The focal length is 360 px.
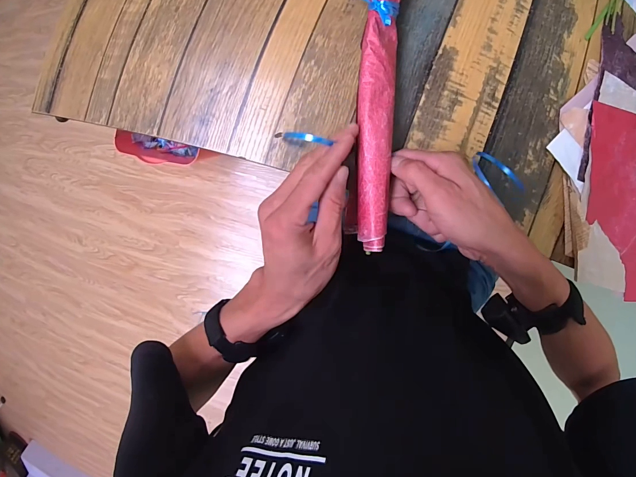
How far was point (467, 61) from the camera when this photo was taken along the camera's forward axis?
0.304 m

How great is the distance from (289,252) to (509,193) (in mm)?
237

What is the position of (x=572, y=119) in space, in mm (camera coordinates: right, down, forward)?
(269, -139, 298)

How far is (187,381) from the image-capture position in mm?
336

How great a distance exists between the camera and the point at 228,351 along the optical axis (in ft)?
1.074

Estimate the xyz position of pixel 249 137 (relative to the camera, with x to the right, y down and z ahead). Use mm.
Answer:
(-69, -98, 334)

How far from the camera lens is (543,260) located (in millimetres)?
262

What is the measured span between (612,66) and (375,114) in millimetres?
300

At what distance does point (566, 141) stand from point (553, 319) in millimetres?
194

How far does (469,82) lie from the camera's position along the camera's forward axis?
1.013 feet

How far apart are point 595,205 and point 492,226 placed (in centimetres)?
19.4

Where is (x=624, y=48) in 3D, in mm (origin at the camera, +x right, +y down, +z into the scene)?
(349, -246, 260)

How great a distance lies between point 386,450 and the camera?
0.279 meters

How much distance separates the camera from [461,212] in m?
0.256

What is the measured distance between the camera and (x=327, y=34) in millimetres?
308

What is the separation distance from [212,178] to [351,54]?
2.863ft

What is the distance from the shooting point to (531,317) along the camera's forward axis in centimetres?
30.1

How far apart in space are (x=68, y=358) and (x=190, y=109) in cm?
156.3
